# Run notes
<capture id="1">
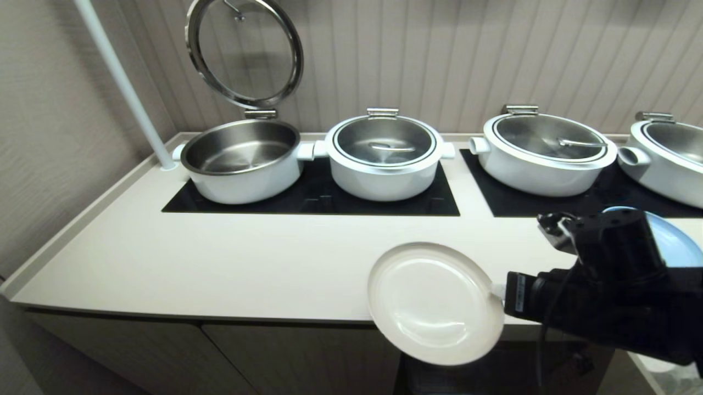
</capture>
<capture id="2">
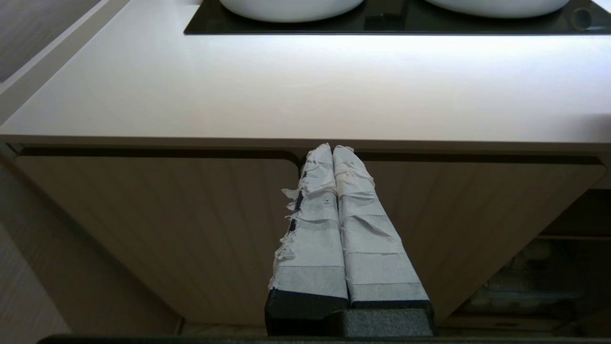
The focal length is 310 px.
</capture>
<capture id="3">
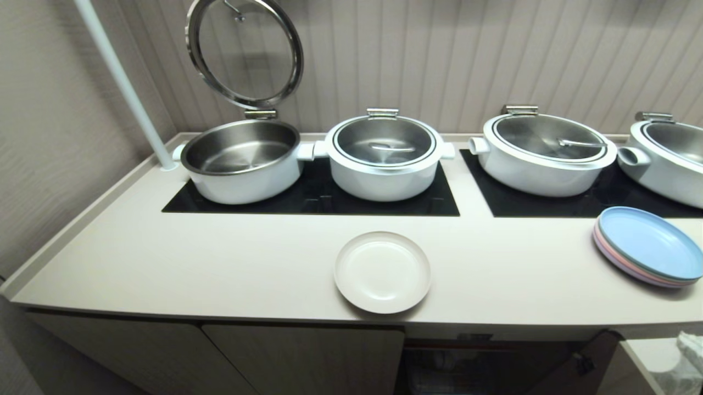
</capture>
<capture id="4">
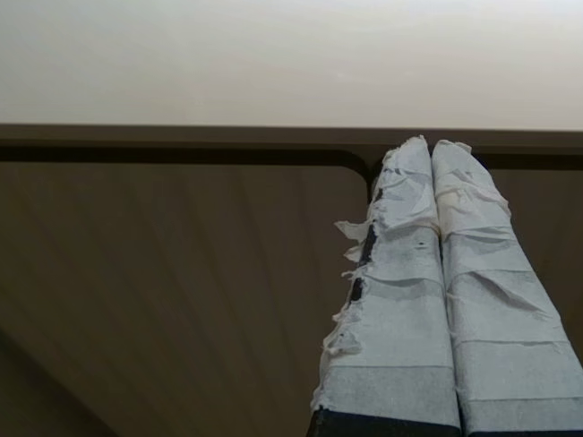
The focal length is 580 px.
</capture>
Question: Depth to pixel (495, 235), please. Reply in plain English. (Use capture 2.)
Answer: Along the camera's viewing axis, pixel (495, 235) is 54.8 cm out.

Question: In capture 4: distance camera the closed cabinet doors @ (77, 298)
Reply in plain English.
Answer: The z-distance from the camera to the closed cabinet doors @ (77, 298) is 62.4 cm.

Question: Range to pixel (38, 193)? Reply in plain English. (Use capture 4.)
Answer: The estimated depth of pixel (38, 193) from the camera is 49.1 cm.

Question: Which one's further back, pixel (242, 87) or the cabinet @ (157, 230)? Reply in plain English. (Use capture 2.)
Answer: Between pixel (242, 87) and the cabinet @ (157, 230), the object deeper in the scene is the cabinet @ (157, 230).

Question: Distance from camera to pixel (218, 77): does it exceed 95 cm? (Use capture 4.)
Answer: Nope.

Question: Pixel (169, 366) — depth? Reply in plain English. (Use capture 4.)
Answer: The range from the camera to pixel (169, 366) is 73.8 cm.

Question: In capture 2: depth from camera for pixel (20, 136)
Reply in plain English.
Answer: The distance from the camera to pixel (20, 136) is 40.8 cm.

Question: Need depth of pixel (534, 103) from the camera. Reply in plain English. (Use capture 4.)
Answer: From where the picture was taken, pixel (534, 103) is about 38.5 cm away.

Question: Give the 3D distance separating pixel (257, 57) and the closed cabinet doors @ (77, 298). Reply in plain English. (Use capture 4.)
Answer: Going straight from pixel (257, 57) to the closed cabinet doors @ (77, 298) covers 32.5 cm.

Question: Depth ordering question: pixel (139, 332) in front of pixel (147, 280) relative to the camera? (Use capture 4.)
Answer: Nope.

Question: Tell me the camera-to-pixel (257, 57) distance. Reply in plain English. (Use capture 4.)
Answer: From where the picture was taken, pixel (257, 57) is about 45.1 cm away.

